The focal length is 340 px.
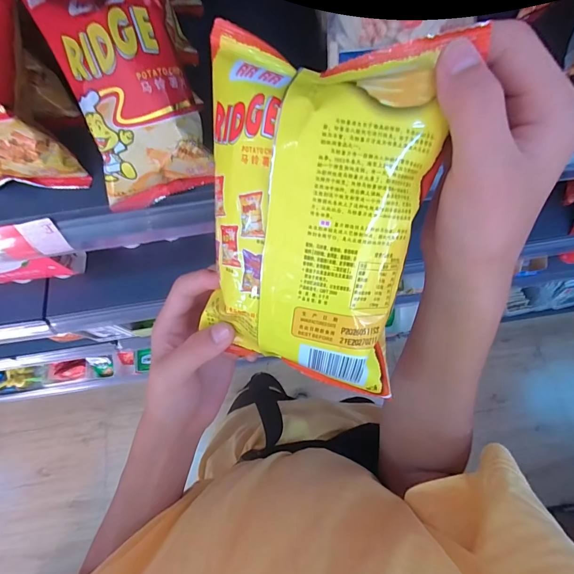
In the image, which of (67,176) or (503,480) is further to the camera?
(67,176)

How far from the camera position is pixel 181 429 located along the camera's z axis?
258 millimetres

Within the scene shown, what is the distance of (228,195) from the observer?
17.9 cm

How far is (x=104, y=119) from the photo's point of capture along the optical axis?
31.1 cm

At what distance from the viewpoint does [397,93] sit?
14.7 centimetres

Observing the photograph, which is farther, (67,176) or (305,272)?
(67,176)

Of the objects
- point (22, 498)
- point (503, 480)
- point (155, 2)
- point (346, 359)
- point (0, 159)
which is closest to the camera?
point (346, 359)

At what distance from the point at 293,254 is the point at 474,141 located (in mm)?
91

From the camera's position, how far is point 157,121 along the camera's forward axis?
1.037 feet

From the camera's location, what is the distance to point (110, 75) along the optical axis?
11.70 inches

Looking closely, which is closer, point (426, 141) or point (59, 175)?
point (426, 141)

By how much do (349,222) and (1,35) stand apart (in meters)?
0.370

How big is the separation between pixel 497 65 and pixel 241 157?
0.122 m

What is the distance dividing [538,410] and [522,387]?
0.093 meters

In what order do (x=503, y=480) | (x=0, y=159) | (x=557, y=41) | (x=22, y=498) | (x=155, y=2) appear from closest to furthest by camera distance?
(x=503, y=480) → (x=155, y=2) → (x=0, y=159) → (x=557, y=41) → (x=22, y=498)

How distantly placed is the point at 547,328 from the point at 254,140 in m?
1.663

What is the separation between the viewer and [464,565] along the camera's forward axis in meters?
0.200

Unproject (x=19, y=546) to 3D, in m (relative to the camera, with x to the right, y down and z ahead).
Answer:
(-1.064, 1.028, 1.333)

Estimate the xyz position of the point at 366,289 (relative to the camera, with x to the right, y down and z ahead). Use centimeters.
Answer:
(4.1, 0.1, 17.1)

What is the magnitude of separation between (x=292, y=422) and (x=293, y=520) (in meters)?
0.164

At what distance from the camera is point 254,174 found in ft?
0.552

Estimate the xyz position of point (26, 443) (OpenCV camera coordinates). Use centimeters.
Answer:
(-107.2, 64.4, 138.2)

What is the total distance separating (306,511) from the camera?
23.6 centimetres
